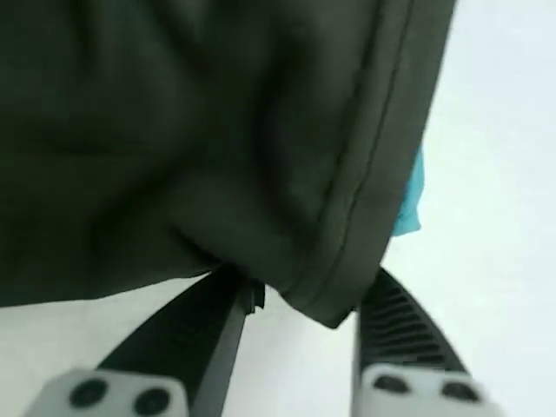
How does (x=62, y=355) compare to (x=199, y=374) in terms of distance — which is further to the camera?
(x=62, y=355)

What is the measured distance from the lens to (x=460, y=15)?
126 mm

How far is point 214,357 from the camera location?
0.283ft

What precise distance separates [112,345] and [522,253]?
159 millimetres

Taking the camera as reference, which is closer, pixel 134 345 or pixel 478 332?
pixel 134 345

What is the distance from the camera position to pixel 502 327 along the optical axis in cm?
15.4

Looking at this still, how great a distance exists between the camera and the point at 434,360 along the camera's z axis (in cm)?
8.2

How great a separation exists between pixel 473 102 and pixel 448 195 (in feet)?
0.108

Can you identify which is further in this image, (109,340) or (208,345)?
(109,340)

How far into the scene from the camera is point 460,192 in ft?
0.463

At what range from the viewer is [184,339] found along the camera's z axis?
0.090m

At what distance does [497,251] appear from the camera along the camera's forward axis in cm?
14.7

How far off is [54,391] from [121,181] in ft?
0.253

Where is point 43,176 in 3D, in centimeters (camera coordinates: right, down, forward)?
(-8.2, -1.1, 13.3)

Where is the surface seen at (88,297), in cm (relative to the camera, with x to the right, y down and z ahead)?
(-7.2, 3.2, 14.3)

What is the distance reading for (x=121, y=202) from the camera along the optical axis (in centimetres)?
13.5

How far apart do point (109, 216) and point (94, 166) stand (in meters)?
0.018

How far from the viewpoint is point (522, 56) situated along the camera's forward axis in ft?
0.425

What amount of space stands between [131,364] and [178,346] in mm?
10

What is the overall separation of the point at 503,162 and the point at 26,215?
0.166m

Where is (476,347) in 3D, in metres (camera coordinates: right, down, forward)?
(0.075, 0.055, 0.156)
